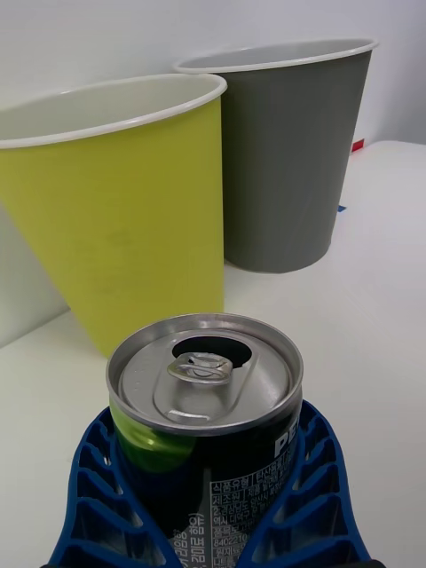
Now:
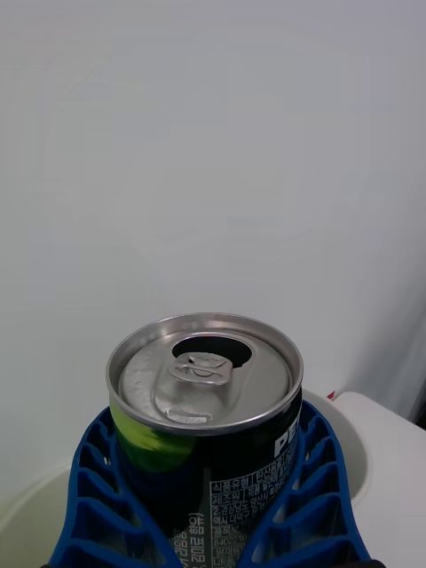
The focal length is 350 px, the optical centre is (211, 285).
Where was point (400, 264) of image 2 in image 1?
out of view
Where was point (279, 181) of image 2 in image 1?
out of view
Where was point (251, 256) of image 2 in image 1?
out of view
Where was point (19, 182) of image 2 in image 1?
out of view
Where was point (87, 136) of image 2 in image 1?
out of view
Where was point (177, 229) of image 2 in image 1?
out of view
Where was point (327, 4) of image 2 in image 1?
out of view
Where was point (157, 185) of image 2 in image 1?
out of view
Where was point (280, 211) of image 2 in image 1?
out of view
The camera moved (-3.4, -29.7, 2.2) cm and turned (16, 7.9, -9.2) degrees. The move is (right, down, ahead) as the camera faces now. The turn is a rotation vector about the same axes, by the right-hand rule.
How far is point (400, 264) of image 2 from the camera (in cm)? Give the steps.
In image 1: out of view, so can't triangulate
Depth ≈ 72.6 cm
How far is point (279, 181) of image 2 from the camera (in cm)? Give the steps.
In image 1: out of view, so can't triangulate
Depth ≈ 40.8 cm
